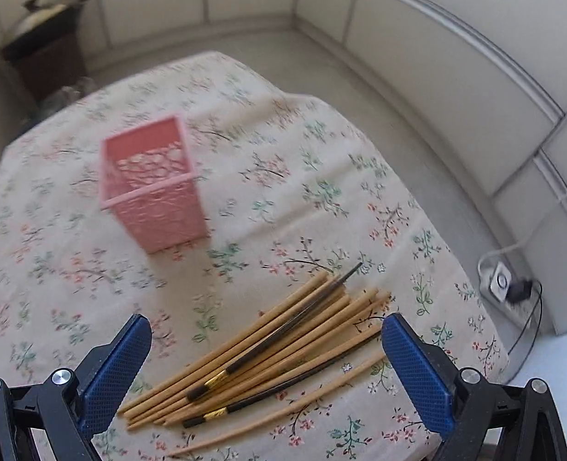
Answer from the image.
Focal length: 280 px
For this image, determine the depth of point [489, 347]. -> Close to 24.5 cm.
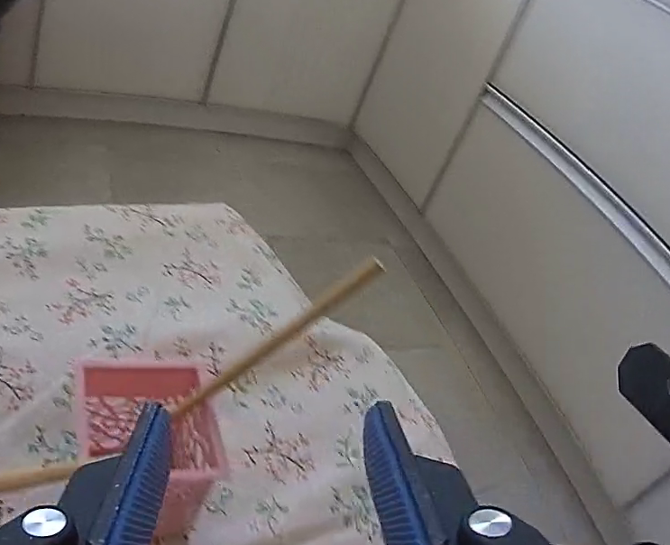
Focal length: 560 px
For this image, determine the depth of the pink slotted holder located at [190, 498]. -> Close to 28.6 cm.
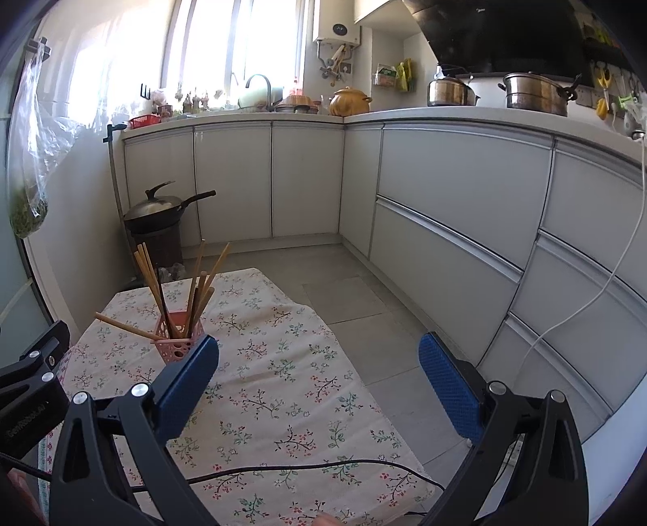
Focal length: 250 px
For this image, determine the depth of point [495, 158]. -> Close to 46.1 cm.
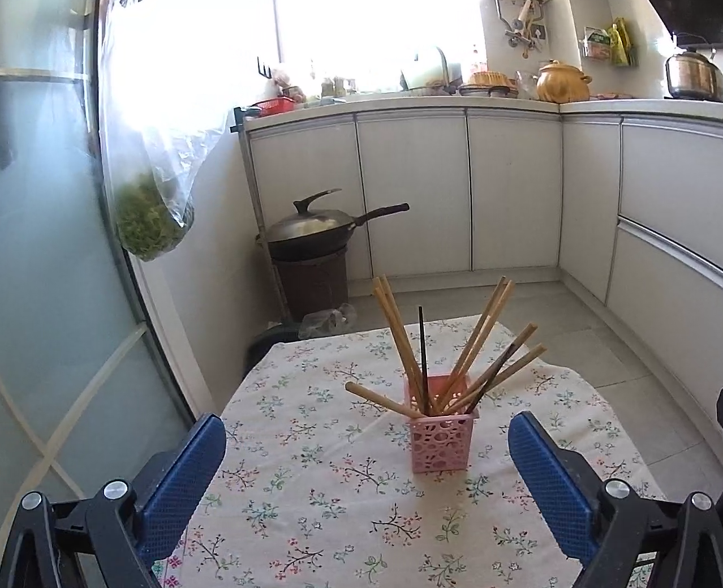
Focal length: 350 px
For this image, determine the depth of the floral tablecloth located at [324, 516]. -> Close to 33.5 cm.
